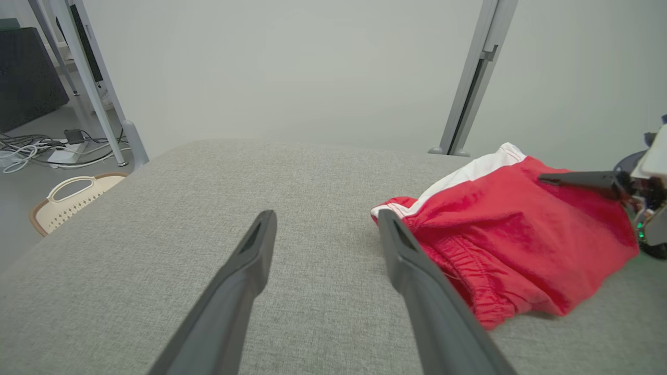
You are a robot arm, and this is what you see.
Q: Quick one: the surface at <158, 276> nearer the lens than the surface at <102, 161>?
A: yes
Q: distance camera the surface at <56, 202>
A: 0.655 meters
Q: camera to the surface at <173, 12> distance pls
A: 0.604 meters
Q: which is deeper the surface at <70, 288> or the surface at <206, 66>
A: the surface at <206, 66>
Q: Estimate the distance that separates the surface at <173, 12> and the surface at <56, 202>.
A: 0.594 meters
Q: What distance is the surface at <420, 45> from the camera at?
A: 0.590 meters
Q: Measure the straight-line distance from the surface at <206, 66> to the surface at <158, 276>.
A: 0.662 meters
